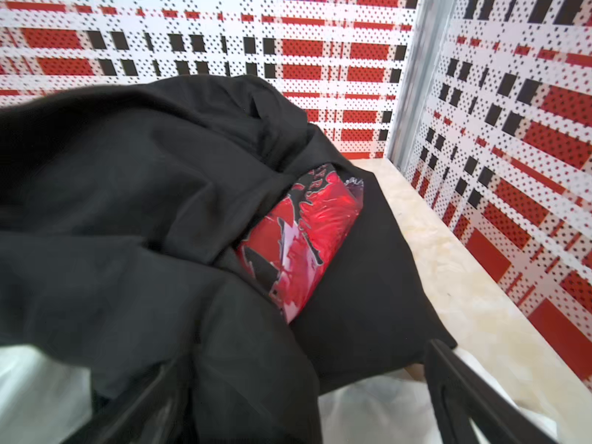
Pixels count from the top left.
Operator: Locate the black garment with one point.
Robot: (124,193)
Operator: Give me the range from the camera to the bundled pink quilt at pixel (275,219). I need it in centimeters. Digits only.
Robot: can't see any bundled pink quilt
Operator: Okay, the spot at pixel (53,171) versus the spot at pixel (288,159): which one's closer to the camera?
Robot: spot at pixel (53,171)
Operator: Please tell me the depth of the spot at pixel (459,399) as seen from the camera. I need it in centimeters. Digits only.
Robot: 7.5
